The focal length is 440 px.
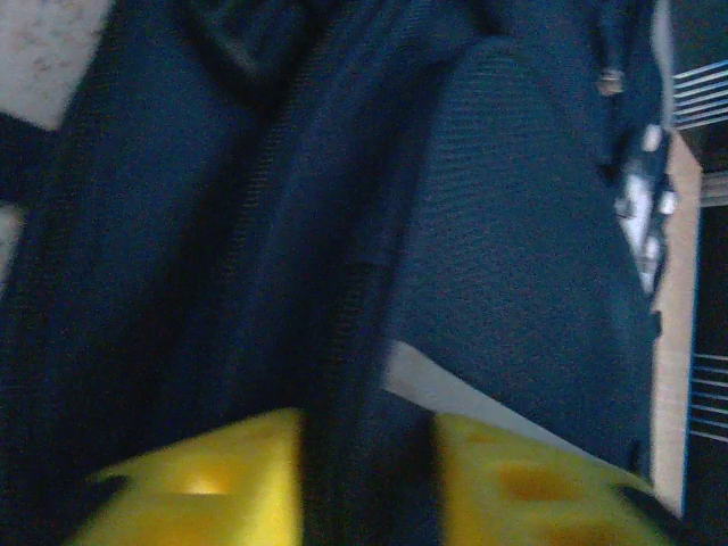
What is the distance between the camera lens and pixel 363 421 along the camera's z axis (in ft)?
0.255

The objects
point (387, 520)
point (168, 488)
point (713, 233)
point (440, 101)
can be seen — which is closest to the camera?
point (168, 488)

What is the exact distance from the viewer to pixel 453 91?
0.117 meters

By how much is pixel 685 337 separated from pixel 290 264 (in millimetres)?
678

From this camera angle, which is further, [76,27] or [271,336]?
[76,27]

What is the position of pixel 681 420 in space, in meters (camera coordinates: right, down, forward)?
(0.422, 0.196, 0.581)

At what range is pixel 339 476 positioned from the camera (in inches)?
2.96

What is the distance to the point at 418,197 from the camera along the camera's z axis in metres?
0.106

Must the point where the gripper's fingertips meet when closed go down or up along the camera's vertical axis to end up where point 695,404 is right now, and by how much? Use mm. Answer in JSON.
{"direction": "down", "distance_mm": 157}

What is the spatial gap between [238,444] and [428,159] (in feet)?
0.250

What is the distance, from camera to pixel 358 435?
77 mm

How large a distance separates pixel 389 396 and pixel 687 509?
2.498 ft

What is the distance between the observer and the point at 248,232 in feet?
0.305

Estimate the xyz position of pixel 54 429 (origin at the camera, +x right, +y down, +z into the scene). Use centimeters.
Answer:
(-6.3, 3.2, 8.9)

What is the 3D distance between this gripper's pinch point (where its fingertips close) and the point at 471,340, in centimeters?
4.4

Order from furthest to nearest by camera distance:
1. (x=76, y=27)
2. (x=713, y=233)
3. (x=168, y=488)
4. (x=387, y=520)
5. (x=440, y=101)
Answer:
1. (x=713, y=233)
2. (x=76, y=27)
3. (x=440, y=101)
4. (x=387, y=520)
5. (x=168, y=488)

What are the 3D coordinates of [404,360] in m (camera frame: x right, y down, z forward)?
(0.009, 0.018, 0.093)

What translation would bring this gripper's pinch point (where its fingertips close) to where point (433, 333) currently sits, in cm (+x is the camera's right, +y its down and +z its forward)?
(1.7, -1.9, 2.0)

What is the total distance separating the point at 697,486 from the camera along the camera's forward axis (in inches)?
24.13

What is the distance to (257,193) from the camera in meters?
0.096

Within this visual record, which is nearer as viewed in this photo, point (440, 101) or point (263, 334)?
point (263, 334)

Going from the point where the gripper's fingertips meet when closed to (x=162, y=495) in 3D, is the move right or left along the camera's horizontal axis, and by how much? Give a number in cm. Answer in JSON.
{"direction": "left", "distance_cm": 2.9}

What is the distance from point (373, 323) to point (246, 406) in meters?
0.029

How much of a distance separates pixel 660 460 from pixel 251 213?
0.618m

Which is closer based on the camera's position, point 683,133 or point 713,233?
point 683,133

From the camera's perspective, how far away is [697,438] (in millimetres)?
623
